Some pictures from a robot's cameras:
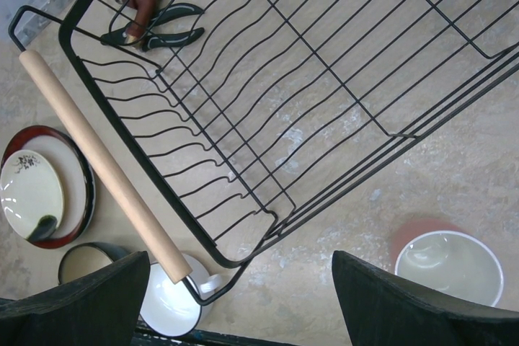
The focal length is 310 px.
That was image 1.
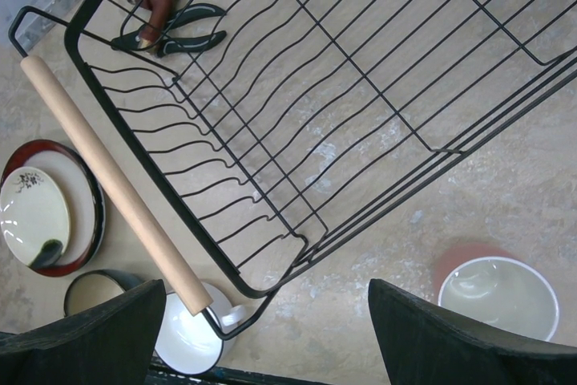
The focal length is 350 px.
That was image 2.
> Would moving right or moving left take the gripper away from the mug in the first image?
right
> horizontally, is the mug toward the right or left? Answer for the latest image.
left
